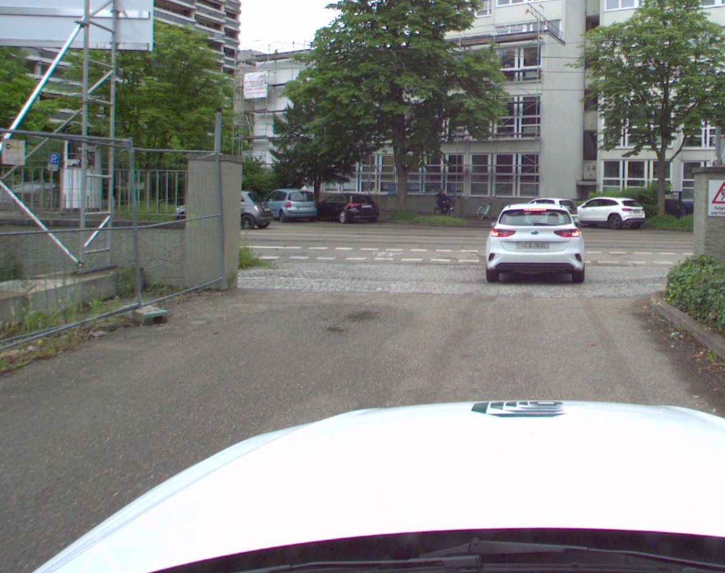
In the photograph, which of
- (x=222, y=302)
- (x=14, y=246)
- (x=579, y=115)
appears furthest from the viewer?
(x=579, y=115)

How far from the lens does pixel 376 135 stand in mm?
32271

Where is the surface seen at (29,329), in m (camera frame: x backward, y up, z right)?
(-6.97, -0.34, -3.26)

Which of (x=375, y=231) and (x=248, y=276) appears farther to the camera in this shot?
(x=375, y=231)

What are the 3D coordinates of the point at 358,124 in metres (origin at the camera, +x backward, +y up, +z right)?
(-30.23, 8.59, -0.20)

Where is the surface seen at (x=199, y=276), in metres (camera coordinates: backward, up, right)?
(-8.95, 0.21, -2.21)

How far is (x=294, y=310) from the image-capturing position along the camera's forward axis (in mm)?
7738

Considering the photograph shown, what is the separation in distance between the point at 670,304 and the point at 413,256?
348 inches

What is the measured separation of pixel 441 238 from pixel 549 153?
60.0 feet

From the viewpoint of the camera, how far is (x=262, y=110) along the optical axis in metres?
44.4

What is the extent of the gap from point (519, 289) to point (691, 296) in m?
3.40

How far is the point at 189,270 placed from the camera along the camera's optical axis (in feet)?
29.3

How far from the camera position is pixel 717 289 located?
5238 mm

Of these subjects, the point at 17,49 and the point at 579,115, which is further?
the point at 579,115

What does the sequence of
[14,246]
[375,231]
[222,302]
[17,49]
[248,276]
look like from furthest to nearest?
1. [375,231]
2. [248,276]
3. [14,246]
4. [17,49]
5. [222,302]

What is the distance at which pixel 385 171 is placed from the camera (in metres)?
44.8

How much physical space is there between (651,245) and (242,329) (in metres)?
14.2

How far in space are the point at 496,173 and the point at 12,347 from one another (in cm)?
3244

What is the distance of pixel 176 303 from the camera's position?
26.3 feet

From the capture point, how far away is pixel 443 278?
10550 mm

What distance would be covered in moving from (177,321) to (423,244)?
10704 millimetres

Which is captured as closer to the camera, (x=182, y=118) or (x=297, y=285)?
(x=297, y=285)

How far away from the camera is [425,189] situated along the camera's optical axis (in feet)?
128
